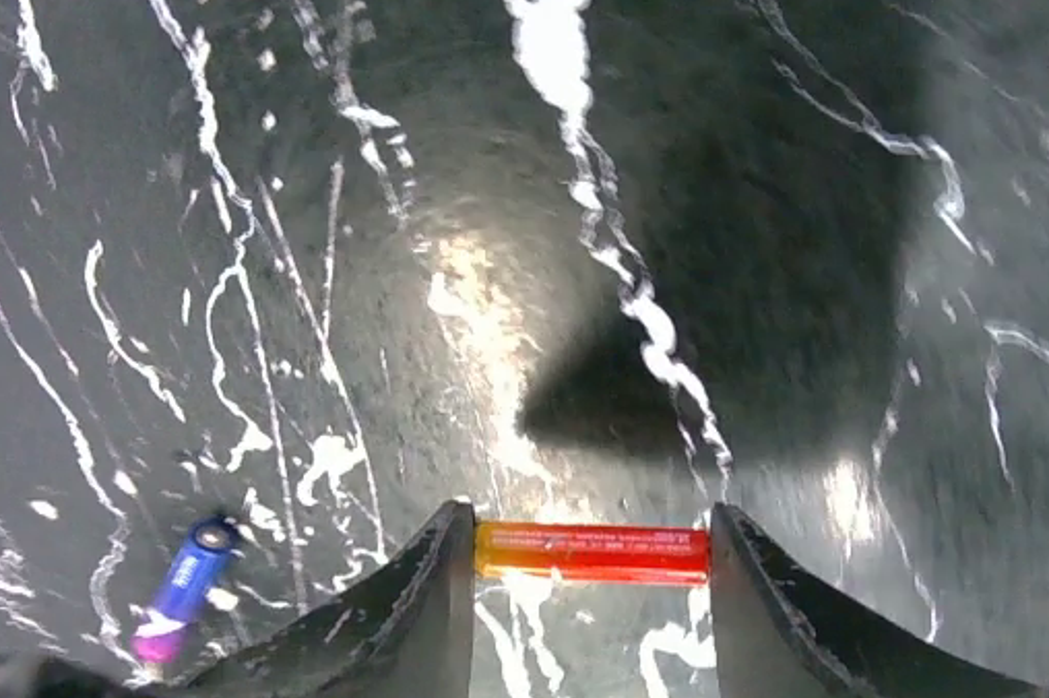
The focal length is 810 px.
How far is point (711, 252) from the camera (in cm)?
14.6
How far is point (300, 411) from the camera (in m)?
0.17
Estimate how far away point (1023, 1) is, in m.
0.12
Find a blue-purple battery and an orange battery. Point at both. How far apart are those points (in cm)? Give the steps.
Blue-purple battery: at (209, 548), depth ≈ 18.4 cm
Orange battery: at (612, 554), depth ≈ 14.8 cm
Difference across the image ≈ 9.2 cm
Depth difference = 18.4 − 14.8 = 3.6 cm
Total distance = √(difference across the image² + depth difference²) = √(9.2² + 3.6²) = 9.9 cm
